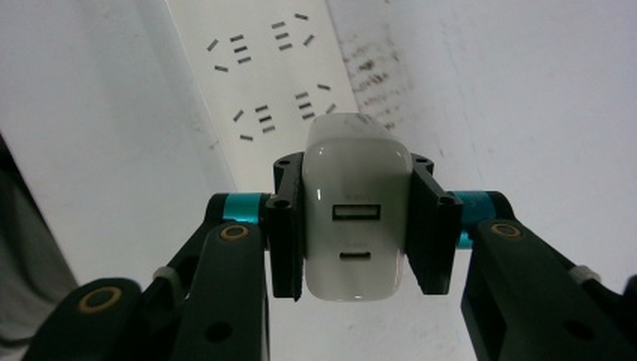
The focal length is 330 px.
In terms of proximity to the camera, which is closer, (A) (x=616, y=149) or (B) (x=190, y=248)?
(B) (x=190, y=248)

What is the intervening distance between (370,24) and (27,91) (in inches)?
8.85

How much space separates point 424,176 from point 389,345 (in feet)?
0.71

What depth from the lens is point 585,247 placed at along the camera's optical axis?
26.8cm

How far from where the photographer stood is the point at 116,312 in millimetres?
53

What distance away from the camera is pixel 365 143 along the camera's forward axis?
0.09 meters

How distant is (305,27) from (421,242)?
15.0cm

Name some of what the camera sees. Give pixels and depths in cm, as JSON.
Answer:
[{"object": "white USB charger", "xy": [355, 209], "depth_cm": 9.6}]

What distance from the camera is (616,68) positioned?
0.808ft

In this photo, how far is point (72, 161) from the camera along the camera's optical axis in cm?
21.5

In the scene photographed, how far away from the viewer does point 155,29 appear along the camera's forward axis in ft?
0.68

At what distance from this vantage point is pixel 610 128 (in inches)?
10.01

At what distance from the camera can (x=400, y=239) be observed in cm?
10.2

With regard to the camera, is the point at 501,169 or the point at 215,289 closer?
the point at 215,289

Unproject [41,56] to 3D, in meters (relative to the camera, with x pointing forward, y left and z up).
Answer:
(0.201, 0.172, 0.077)

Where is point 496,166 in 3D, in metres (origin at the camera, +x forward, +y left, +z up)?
(0.248, -0.136, 0.011)

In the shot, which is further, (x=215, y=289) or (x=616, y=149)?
(x=616, y=149)

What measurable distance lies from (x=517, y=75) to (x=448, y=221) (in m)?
0.21
